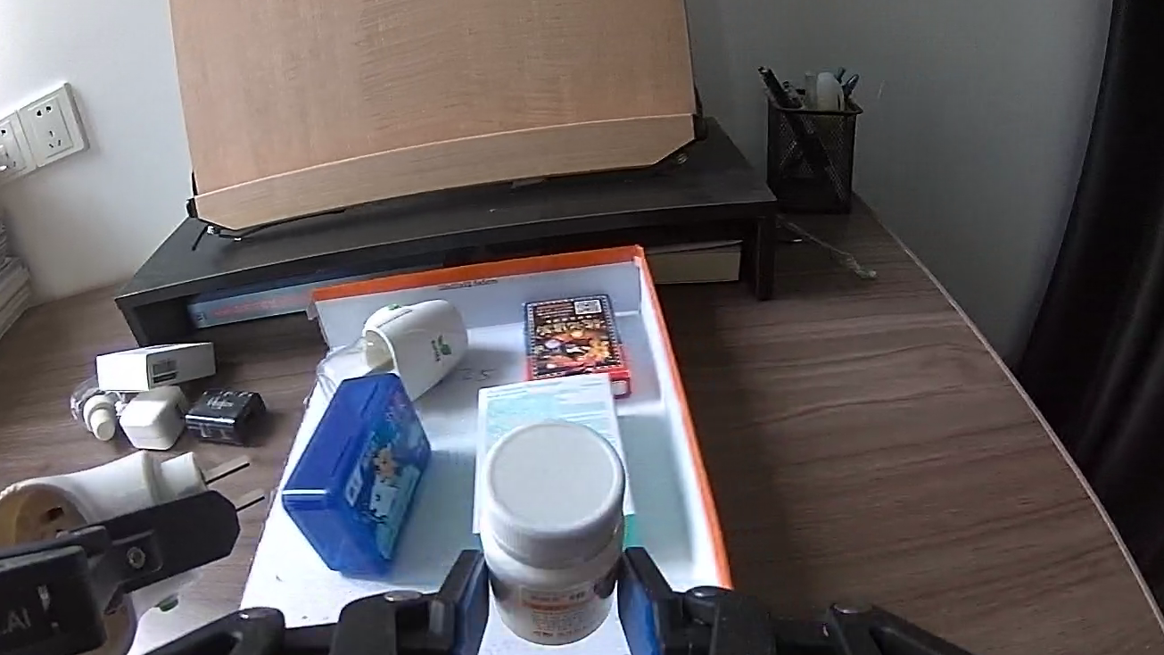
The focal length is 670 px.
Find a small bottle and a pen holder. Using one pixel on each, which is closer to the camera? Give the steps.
Small bottle: at (551, 519), depth: about 11.3 cm
Pen holder: at (809, 145), depth: about 50.0 cm
Comparison: 11.3 < 50.0
Closer: small bottle
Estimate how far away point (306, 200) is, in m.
0.449
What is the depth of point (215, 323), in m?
0.518
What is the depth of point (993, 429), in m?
0.320
